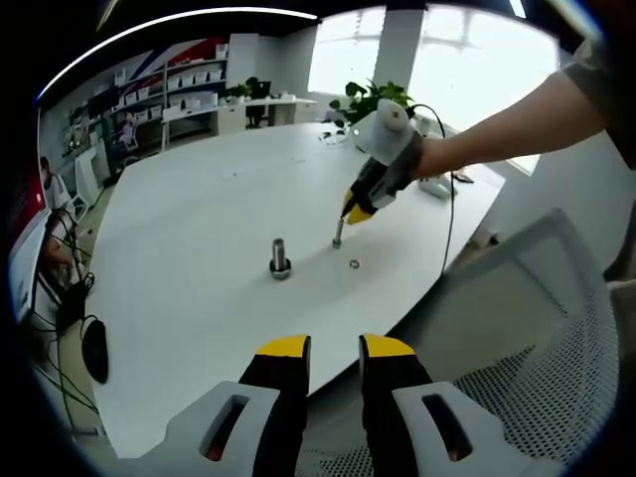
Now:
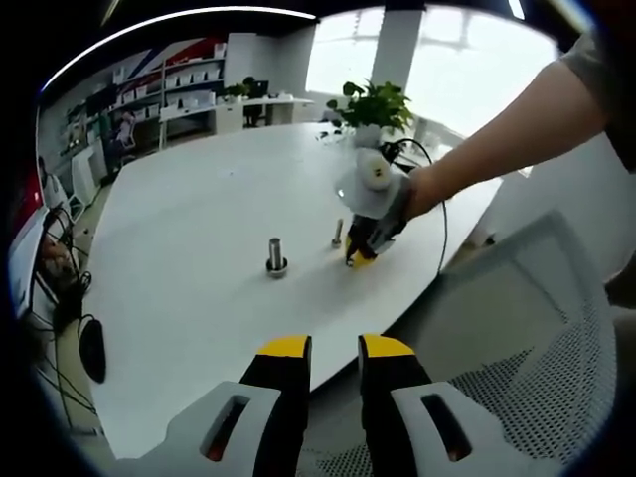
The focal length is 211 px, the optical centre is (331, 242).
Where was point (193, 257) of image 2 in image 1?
[195, 258]
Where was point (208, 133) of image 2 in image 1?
[210, 134]
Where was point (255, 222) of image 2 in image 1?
[258, 222]
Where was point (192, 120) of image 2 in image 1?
[194, 121]
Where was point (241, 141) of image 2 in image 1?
[244, 141]
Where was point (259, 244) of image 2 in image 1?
[262, 245]
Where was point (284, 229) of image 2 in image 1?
[287, 228]
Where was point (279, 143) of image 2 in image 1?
[282, 143]
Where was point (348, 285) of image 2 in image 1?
[351, 286]
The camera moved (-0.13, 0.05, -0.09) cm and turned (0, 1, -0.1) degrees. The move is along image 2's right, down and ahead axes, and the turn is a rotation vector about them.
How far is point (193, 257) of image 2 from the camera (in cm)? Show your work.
In image 1: (195, 258)
Lens distortion: too large to triangulate
Depth ≈ 32.9 cm
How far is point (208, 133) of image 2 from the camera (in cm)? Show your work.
In image 1: (210, 134)
Lens distortion: too large to triangulate
Depth ≈ 343.1 cm
